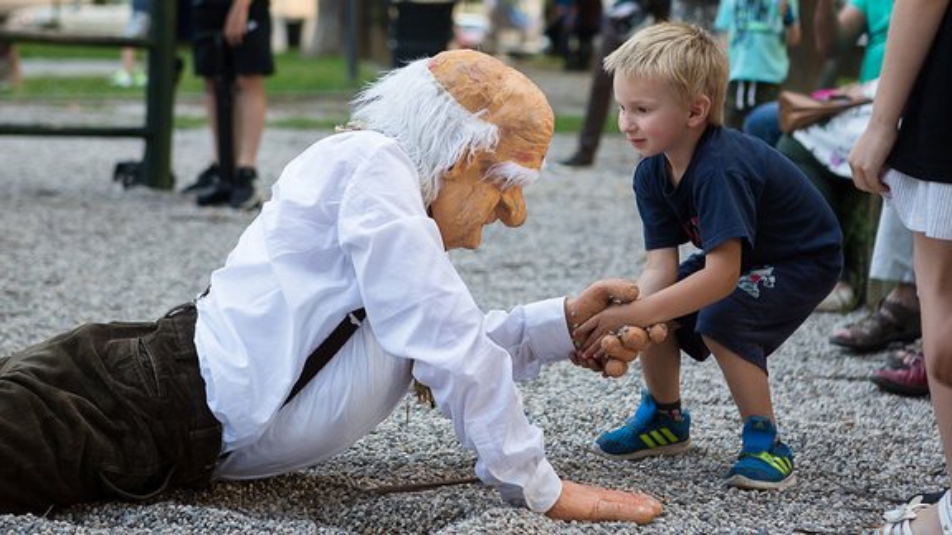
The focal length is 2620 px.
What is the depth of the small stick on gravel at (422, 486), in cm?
536.0
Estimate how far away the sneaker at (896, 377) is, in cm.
721.7
